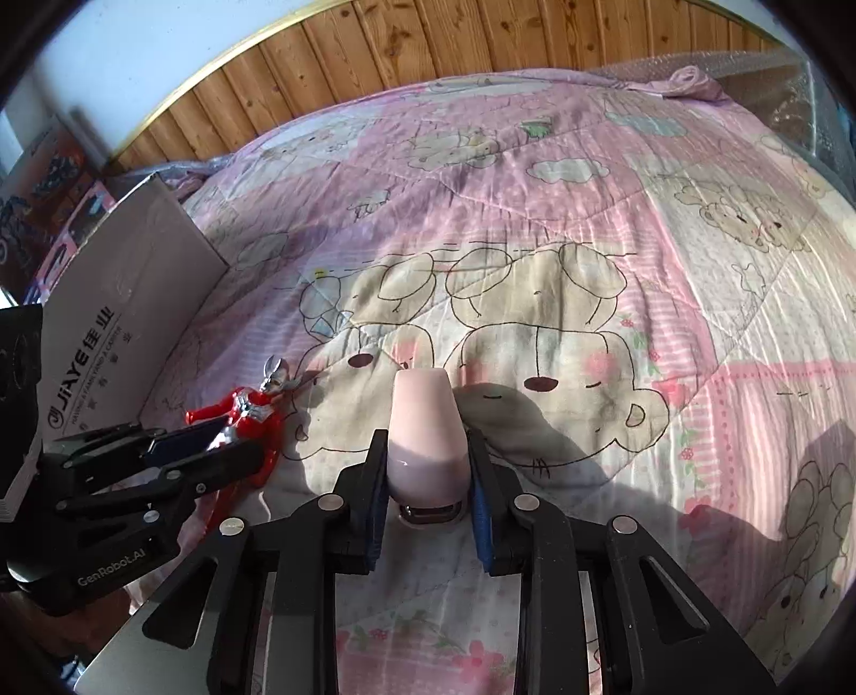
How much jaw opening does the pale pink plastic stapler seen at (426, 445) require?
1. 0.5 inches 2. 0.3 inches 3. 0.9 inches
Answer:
3
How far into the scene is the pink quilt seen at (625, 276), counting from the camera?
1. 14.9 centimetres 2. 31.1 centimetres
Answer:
1
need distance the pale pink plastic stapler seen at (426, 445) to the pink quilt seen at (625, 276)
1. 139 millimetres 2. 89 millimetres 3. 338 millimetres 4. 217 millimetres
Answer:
1
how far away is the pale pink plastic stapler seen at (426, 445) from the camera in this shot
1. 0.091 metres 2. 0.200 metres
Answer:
1
